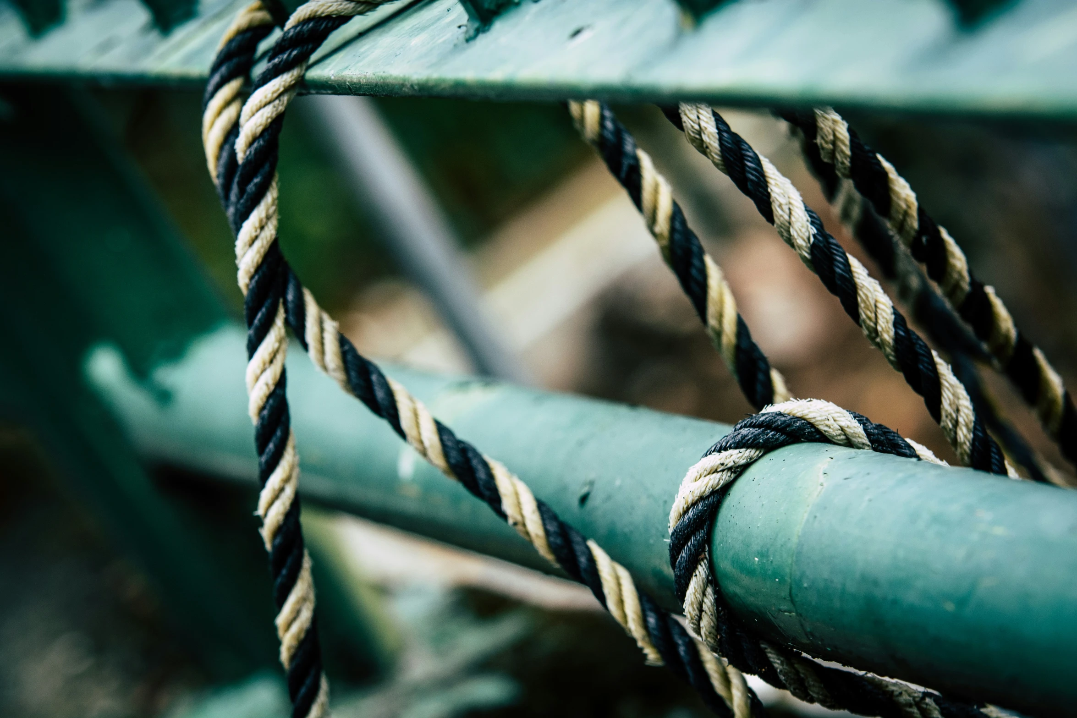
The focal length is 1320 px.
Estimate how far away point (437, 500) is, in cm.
27.3
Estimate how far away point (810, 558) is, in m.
0.21
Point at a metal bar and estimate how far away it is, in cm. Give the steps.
Pixel: (410, 222)
Endpoints: (328, 95), (516, 381)
Size in pixels = √((516 - 328)² + (381 - 95)²) = 342 px
Actual size ≈ 14.0 cm
Depth = focal length · actual size / size in pixels = 1320 · 14.0 / 342 = 54.0 cm
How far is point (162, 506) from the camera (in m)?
0.35
